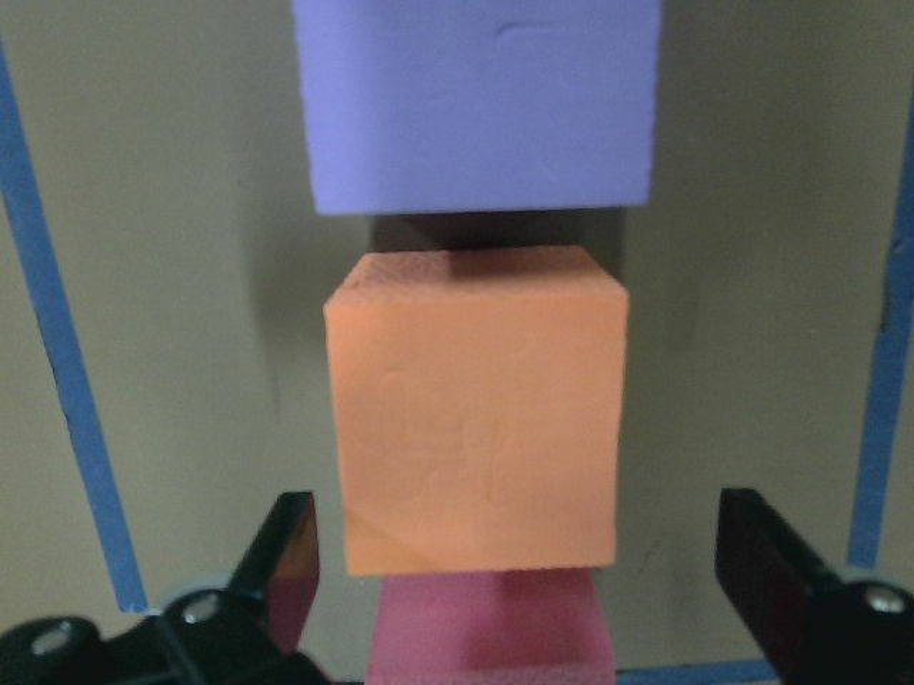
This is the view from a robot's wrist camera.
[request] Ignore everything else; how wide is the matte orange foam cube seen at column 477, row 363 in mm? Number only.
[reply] 55
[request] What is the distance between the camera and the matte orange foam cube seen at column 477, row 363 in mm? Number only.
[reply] 128
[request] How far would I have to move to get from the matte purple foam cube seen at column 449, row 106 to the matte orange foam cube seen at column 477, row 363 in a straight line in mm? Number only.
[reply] 47
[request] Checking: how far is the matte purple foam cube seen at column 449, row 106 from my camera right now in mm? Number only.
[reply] 112
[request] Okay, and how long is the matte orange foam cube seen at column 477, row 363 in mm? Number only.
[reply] 78
